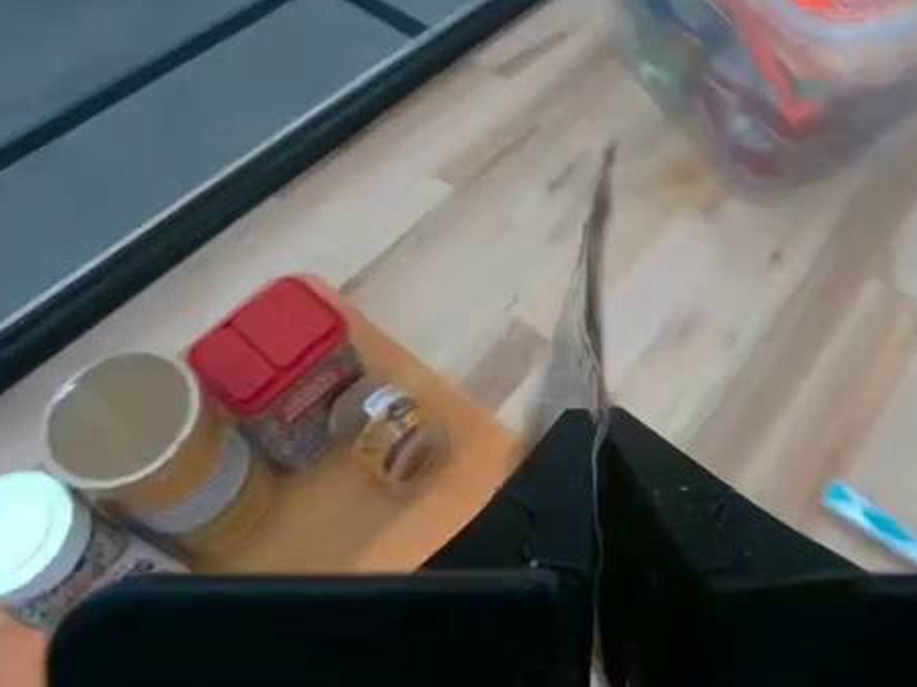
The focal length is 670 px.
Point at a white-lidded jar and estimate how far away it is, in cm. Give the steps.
Position in the image: (27, 552)
Opposite edges: (14, 618), (87, 509)
Span in the image = √((87 - 14)² + (618 - 509)²) = 131 px
Actual span ≈ 4.4 cm
Depth = focal length · actual span / span in the image = 670 · 4.4 / 131 = 22.5 cm
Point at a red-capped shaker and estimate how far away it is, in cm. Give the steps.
Position in the image: (273, 361)
Opposite edges: (235, 418), (346, 321)
Span in the image = √((346 - 235)² + (418 - 321)²) = 147 px
Actual span ≈ 6.5 cm
Depth = focal length · actual span / span in the image = 670 · 6.5 / 147 = 29.6 cm
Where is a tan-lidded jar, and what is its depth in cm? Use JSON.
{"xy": [154, 458], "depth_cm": 24.8}
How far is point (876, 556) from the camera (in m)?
0.34
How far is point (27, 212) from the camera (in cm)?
158.4
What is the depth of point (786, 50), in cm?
40.1
